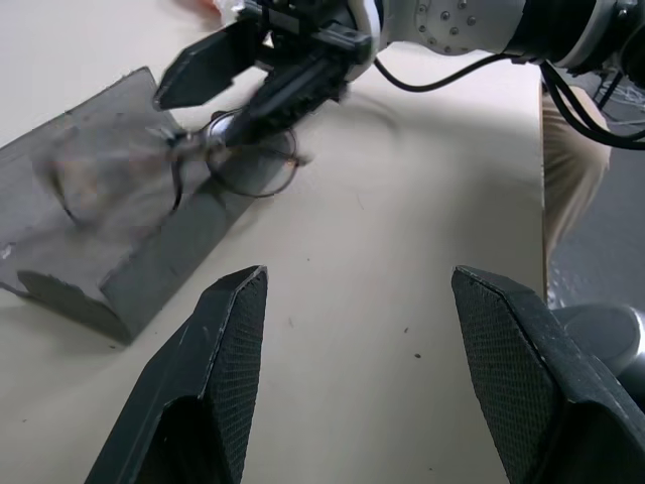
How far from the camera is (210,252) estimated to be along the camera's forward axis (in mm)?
213

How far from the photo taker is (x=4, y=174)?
19.1cm

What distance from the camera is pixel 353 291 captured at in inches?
7.94

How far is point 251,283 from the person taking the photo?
0.092 meters

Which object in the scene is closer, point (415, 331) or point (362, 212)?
point (415, 331)

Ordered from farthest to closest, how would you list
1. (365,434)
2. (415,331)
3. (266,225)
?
(266,225) → (415,331) → (365,434)

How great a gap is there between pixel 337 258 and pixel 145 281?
96 millimetres

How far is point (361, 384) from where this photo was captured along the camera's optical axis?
16.8 centimetres

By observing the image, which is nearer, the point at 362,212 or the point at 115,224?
the point at 115,224

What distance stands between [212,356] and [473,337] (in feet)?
0.200

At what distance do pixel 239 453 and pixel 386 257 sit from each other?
0.158 meters

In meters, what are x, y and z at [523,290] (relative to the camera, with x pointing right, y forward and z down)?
(0.040, 0.079, 0.010)

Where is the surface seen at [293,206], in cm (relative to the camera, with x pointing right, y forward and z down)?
(-1.8, 24.2, -2.3)

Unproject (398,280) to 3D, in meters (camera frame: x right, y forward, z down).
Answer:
(0.040, 0.209, 0.020)

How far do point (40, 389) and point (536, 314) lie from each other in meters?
0.178

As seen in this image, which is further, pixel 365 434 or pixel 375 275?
pixel 375 275

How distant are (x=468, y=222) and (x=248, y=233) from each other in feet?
0.441

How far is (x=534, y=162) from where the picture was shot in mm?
300

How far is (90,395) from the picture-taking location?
0.155 m

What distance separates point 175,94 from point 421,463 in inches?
7.96

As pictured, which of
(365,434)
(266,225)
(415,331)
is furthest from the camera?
(266,225)

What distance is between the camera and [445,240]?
23.3 centimetres

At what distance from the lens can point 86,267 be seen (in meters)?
0.172
